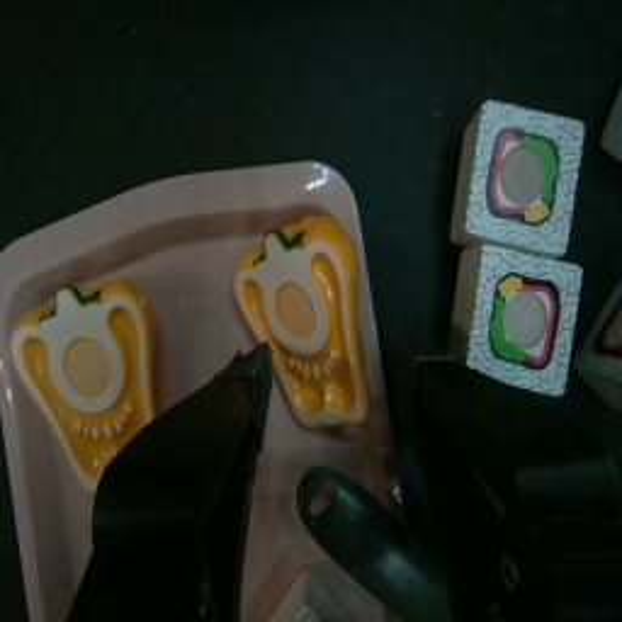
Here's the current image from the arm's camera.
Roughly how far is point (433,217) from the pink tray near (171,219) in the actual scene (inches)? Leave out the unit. 4.3
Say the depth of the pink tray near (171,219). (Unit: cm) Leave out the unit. 15.5
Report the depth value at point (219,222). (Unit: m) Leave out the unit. 0.157
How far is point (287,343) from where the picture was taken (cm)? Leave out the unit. 14.6
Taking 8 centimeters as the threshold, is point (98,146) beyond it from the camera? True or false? true
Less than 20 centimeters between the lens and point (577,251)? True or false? true
